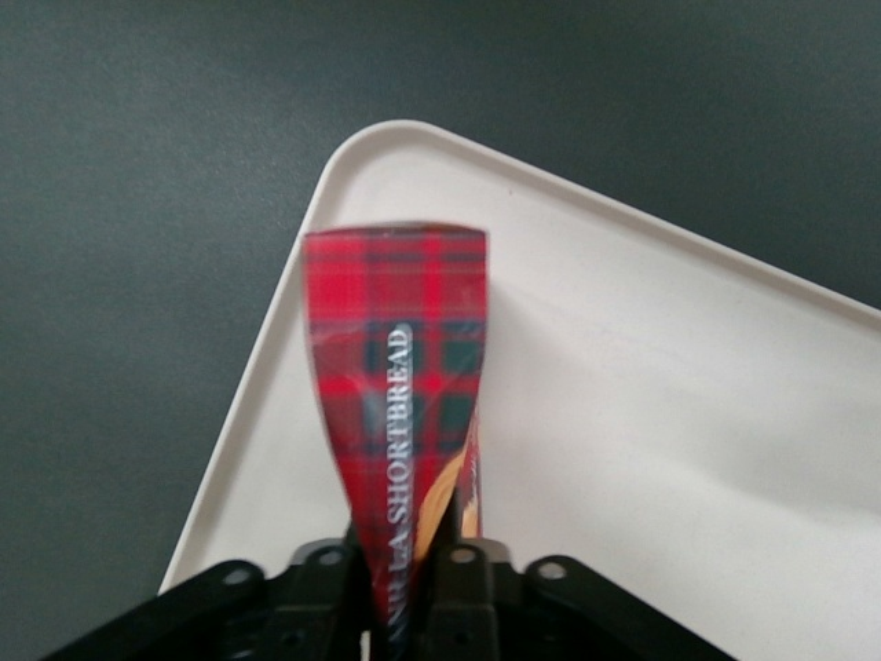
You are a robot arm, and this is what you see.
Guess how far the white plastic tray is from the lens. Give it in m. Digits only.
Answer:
0.23
